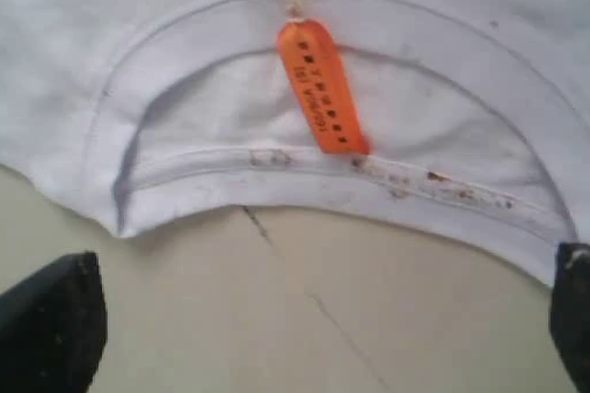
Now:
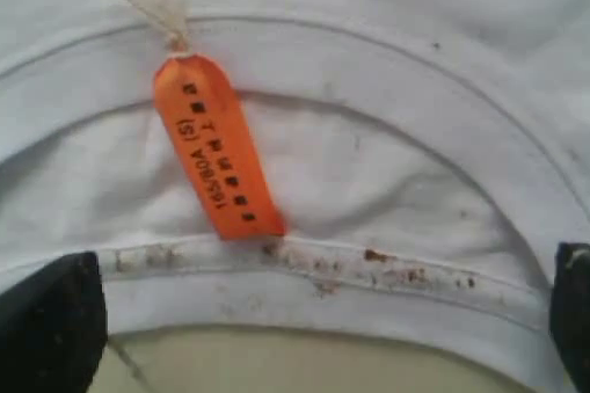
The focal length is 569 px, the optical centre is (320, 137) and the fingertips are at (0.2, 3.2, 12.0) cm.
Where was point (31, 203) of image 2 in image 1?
[194, 111]
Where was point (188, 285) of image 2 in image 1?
[299, 180]
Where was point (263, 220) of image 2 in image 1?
[353, 143]
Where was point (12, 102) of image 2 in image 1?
[179, 41]
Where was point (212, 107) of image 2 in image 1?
[319, 59]
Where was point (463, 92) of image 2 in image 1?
[513, 61]
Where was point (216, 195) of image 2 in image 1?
[319, 122]
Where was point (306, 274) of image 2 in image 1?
[383, 183]
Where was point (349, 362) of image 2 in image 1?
[411, 248]
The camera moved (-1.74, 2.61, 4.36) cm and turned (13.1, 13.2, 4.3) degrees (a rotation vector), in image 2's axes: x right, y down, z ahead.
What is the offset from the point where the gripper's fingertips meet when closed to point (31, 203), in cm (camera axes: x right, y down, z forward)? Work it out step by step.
Same point in image 1: (194, 111)
Lens distortion: small
With the camera's turn undone = (194, 111) rotated by (-13.1, -13.2, -4.3) degrees = (45, 262)
Parallax in y = 262 - 203 = 59 px
Pixels from centre = 262 - 137 = 125 px
Depth = (focal length · move down - pixels from centre · move ahead) / parallax = (569 · 2.61 - 125 · 4.36) / 59 = (1485.09 - 545) / 59 = 940.09 / 59 = 15.9 cm
Right of the camera = (x - centre x) · depth / focal length = (31 - 320) · 15.9 / 569 = -8.1 cm
Down from the camera = (y - centre y) · depth / focal length = (203 - 137) · 15.9 / 569 = 1.8 cm
Offset = (right, down, depth) - fingertips = (-8.1, 1.8, 15.9) - (0.2, 3.2, 12.0) = (-8.3, -1.4, 3.9) cm
Between the fingers? no
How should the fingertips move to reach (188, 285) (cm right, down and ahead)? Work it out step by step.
Same point in image 1: (299, 180)
Lens distortion: small
With the camera's turn undone = (299, 180) rotated by (-13.1, -13.2, -4.3) degrees = (168, 327)
Parallax in y = 327 - 285 = 42 px
Pixels from centre = 327 - 137 = 190 px
Depth = (focal length · move down - pixels from centre · move ahead) / parallax = (569 · 2.61 - 190 · 4.36) / 42 = (1485.09 - 828.4) / 42 = 656.69 / 42 = 15.6 cm
Right of the camera = (x - centre x) · depth / focal length = (188 - 320) · 15.6 / 569 = -3.6 cm
Down from the camera = (y - centre y) · depth / focal length = (285 - 137) · 15.6 / 569 = 4.1 cm
Offset = (right, down, depth) - fingertips = (-3.6, 4.1, 15.6) - (0.2, 3.2, 12.0) = (-3.8, 0.9, 3.6) cm
Between the fingers? no
